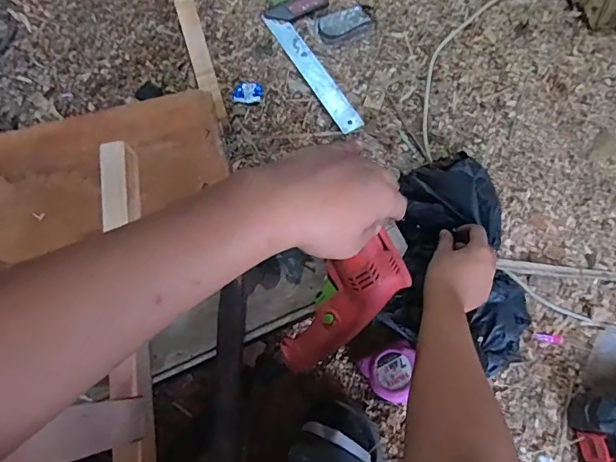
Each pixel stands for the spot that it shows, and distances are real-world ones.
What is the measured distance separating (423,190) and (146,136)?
425mm

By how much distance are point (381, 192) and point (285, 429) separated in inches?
17.57

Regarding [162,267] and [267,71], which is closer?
[162,267]

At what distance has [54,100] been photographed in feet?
2.792

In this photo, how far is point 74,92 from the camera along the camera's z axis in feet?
2.817

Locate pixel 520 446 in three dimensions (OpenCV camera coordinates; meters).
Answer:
(0.288, 0.292, 0.611)

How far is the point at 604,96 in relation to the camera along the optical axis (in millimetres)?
775

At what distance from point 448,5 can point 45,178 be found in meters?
0.766

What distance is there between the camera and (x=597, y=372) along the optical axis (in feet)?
2.066

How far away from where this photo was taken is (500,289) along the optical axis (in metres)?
0.657

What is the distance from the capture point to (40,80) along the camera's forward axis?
2.835 ft

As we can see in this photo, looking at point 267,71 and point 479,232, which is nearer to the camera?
point 479,232

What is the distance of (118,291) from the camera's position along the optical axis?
0.261 meters

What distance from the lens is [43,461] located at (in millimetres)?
323

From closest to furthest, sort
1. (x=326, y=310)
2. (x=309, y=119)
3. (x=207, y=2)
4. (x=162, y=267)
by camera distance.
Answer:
(x=162, y=267)
(x=326, y=310)
(x=309, y=119)
(x=207, y=2)

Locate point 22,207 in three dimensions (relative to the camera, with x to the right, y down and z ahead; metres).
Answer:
(-0.408, -0.033, 0.695)

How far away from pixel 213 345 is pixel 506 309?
0.403m

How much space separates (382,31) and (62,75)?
0.589m

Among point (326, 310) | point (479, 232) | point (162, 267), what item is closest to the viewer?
point (162, 267)

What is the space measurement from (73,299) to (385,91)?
698mm

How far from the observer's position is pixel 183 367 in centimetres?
54.0

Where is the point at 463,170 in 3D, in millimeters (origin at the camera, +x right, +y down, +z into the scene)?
(226, -88, 668)

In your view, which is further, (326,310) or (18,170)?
(18,170)
